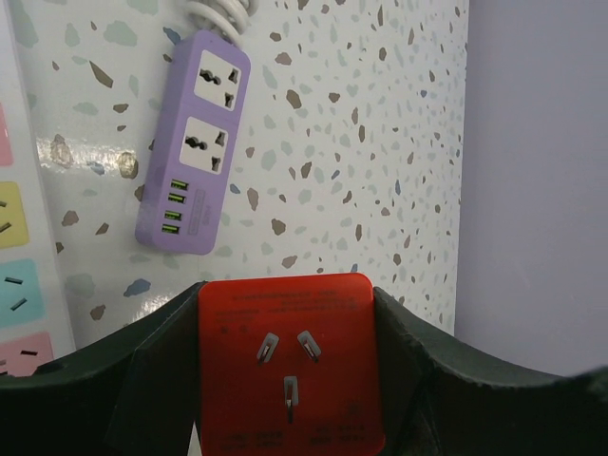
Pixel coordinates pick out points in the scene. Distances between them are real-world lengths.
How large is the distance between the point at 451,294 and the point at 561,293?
167mm

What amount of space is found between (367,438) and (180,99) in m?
0.232

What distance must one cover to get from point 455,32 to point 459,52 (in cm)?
3.2

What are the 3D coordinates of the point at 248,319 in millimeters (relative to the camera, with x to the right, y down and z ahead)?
(-21, 30, 123)

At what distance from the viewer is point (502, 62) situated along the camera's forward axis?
25.13 inches

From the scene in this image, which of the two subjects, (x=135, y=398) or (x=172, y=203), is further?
(x=172, y=203)

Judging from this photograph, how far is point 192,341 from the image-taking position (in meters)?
0.120

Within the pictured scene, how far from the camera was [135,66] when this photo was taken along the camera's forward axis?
26.1cm

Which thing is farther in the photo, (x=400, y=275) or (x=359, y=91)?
(x=400, y=275)

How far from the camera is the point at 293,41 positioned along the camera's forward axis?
363mm

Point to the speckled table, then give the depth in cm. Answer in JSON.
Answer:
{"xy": [380, 142], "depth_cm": 47.6}

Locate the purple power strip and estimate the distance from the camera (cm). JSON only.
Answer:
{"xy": [190, 142], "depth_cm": 26.5}

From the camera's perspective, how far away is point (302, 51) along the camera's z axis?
1.223 feet

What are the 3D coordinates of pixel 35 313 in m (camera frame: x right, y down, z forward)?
(-0.152, 0.045, 0.203)

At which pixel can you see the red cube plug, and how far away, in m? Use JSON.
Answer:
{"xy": [290, 366], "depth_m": 0.121}

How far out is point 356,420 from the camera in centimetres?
11.9

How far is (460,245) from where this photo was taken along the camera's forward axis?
26.86 inches

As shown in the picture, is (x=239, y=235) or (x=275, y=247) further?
(x=275, y=247)

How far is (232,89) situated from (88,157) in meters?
0.111

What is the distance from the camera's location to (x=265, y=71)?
1.123 feet
